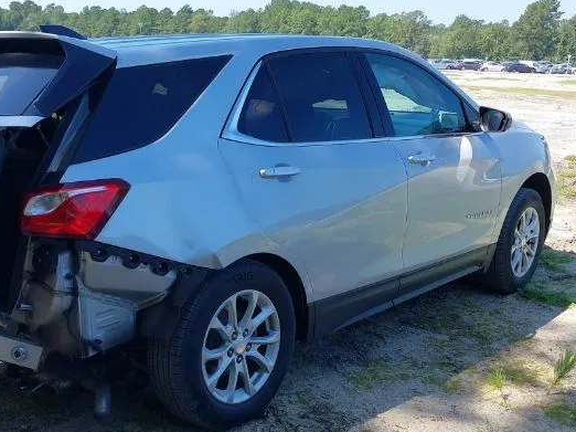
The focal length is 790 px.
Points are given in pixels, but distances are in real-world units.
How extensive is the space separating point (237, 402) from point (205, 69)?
160 cm

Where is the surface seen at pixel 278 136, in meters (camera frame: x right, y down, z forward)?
(-0.05, -0.39, 3.93)

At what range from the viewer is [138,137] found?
3359 mm

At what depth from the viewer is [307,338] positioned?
4.13m

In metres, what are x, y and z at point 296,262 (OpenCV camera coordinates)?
(0.04, 0.23, 3.92)

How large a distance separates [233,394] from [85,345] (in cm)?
86

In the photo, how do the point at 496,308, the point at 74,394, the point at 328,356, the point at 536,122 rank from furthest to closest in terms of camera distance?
the point at 536,122 → the point at 496,308 → the point at 328,356 → the point at 74,394

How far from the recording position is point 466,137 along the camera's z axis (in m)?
5.30

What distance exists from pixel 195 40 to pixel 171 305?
142cm

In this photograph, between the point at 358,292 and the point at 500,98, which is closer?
the point at 358,292

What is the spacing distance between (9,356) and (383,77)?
278 centimetres

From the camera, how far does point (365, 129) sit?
177 inches

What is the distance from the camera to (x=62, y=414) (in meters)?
3.82

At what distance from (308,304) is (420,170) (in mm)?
1190

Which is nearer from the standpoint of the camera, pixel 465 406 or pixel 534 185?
pixel 465 406

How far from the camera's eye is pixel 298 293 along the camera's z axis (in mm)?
4081

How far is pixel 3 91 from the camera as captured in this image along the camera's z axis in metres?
3.36

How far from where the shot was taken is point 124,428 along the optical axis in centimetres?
371

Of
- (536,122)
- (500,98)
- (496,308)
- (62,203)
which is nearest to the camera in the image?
(62,203)

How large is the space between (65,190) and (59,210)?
0.08 meters

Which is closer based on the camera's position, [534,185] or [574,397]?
[574,397]

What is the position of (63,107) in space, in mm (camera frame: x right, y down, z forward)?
(-951, -459, 3298)

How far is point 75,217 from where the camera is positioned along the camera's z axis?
309cm
